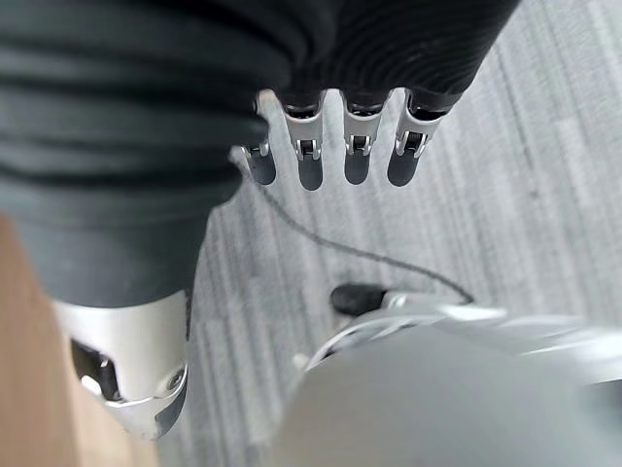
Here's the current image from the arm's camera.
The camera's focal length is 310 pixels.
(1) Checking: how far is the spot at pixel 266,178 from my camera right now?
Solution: 18 cm
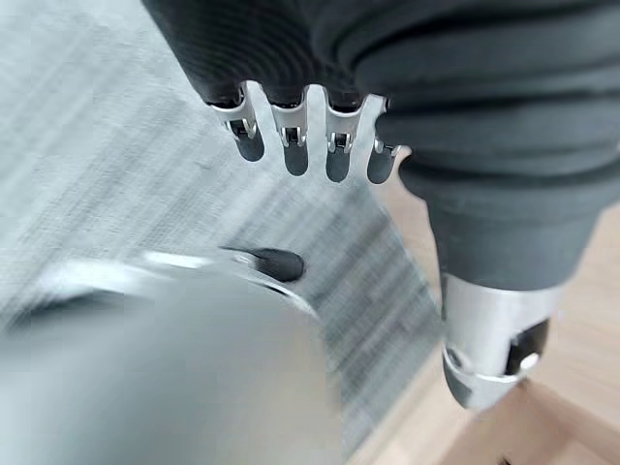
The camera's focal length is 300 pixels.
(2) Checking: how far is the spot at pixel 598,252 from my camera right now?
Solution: 24 cm
